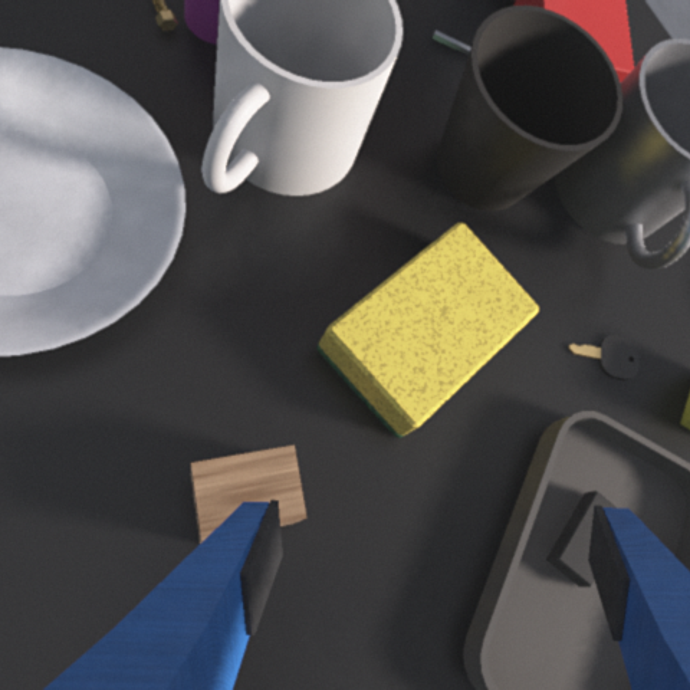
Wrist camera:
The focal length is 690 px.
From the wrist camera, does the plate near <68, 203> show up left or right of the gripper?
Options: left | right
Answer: left
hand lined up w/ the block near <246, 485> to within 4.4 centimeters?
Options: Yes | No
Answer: No
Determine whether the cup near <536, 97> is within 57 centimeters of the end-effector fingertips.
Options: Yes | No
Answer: Yes
